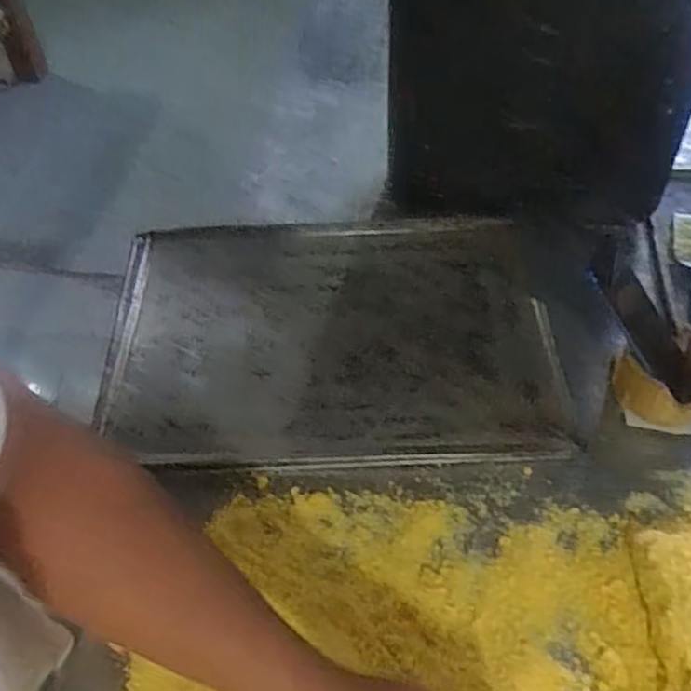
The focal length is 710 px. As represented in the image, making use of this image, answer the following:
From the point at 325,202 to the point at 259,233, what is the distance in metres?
0.123

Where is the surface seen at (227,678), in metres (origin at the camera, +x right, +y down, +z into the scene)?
(-0.063, 0.179, 0.381)

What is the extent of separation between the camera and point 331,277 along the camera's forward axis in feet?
2.699

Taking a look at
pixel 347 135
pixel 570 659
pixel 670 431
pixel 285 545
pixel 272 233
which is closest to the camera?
pixel 570 659

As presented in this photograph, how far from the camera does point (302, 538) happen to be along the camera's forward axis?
2.001 ft

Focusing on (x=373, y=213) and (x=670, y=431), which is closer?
(x=670, y=431)

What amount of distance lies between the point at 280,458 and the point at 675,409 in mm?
368

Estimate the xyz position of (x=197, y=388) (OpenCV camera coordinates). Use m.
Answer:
(-0.149, 0.044, 0.714)

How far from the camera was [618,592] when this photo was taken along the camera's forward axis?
564mm

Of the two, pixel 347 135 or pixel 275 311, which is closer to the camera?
pixel 275 311

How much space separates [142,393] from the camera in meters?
0.713

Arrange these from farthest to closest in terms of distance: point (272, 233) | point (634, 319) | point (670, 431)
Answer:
point (272, 233) → point (634, 319) → point (670, 431)

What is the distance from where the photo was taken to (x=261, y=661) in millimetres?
381

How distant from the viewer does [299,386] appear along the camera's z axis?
72.1 centimetres

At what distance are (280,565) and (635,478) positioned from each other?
1.070 ft

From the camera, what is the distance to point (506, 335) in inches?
29.74

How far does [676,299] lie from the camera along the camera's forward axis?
789 millimetres

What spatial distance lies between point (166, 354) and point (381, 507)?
0.911 ft

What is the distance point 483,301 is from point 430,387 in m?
0.143

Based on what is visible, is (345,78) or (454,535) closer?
(454,535)

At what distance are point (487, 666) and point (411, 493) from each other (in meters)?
0.162

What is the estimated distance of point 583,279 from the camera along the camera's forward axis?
789mm

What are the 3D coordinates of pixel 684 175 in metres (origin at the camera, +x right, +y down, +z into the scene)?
(0.447, -0.224, 0.940)
